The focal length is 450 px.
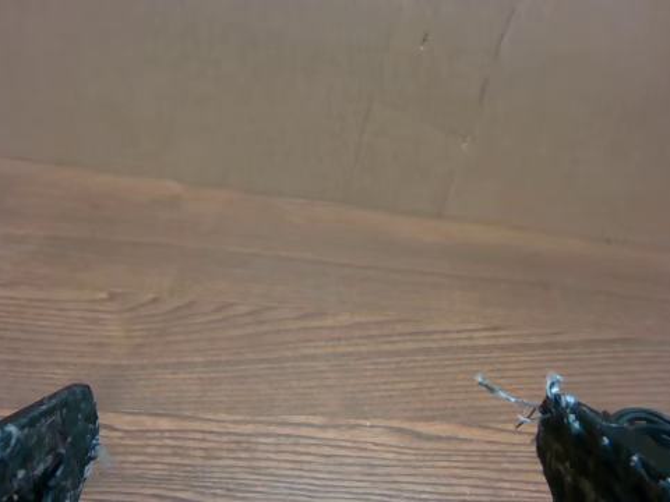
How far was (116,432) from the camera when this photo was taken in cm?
26.5

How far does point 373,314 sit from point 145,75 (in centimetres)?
38.2

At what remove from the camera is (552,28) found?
576 mm

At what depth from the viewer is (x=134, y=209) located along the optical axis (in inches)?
19.67

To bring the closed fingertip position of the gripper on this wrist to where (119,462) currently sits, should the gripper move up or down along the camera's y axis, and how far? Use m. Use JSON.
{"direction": "down", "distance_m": 0.085}

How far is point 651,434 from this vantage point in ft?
1.092

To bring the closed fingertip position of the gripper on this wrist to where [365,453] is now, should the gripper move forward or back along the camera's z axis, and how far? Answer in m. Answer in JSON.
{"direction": "forward", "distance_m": 0.197}

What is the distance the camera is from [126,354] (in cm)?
31.8

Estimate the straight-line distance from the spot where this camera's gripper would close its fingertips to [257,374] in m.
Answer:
0.248

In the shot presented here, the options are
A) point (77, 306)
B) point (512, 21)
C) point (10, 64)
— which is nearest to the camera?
point (77, 306)

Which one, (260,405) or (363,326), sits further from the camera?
(363,326)

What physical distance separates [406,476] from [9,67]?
1.895 feet

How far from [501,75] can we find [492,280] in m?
0.272

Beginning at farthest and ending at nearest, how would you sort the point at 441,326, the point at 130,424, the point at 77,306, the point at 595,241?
the point at 595,241 > the point at 441,326 > the point at 77,306 > the point at 130,424

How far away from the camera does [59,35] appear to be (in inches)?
19.24

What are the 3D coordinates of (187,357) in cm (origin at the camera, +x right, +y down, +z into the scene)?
(-10.8, 7.8, 32.9)

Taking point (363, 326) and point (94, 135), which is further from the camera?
point (94, 135)

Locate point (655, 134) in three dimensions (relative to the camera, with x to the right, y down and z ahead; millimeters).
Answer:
(471, -172, 673)

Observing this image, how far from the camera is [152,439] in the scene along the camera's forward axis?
0.875ft

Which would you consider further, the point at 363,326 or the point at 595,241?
the point at 595,241

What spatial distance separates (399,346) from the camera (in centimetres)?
39.5

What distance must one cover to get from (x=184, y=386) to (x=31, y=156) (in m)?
0.416

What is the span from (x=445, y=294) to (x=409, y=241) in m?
0.114

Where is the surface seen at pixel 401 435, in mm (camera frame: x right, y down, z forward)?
(45, 127, 311)

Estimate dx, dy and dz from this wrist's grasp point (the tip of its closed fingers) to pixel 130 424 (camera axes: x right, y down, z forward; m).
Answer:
(-0.121, 0.072, 0.176)

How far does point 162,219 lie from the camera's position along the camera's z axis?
1.614 feet

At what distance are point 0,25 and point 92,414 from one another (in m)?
0.563
